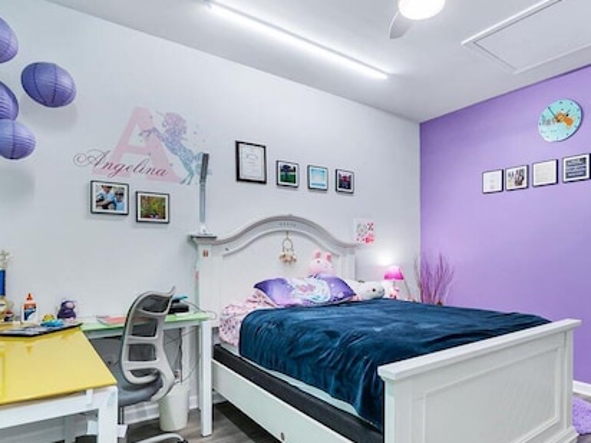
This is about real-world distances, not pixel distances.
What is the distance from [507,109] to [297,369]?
343 centimetres

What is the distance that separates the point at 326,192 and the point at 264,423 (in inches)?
90.9

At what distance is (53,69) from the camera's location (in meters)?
2.63

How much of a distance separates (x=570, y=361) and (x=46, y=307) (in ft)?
10.8

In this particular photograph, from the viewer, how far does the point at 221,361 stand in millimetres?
2927

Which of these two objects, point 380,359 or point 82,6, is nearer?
point 380,359

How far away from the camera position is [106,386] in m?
1.34

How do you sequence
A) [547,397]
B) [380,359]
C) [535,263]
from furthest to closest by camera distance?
[535,263] > [547,397] > [380,359]

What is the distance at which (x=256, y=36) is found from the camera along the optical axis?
3.12 metres

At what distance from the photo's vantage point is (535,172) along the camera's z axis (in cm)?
351

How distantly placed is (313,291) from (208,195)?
3.82 ft

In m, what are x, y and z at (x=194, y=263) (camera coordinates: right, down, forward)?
(-0.78, 0.35, 3.25)

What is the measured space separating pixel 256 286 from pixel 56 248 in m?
1.34

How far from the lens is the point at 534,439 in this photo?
6.02 ft

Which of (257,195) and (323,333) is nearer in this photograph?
(323,333)

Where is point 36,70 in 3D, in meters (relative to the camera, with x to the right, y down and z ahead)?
(-1.49, -0.87, 2.62)

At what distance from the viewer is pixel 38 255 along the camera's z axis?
2.74 meters

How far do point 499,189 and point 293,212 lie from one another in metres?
2.15

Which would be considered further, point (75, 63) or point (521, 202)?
point (521, 202)

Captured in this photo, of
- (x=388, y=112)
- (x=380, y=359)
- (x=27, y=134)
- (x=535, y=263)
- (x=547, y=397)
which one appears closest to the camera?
(x=380, y=359)

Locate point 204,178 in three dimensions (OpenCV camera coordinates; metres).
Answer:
(-0.70, -0.33, 3.28)

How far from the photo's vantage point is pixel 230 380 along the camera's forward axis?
2.72 m

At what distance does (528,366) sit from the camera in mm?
1846
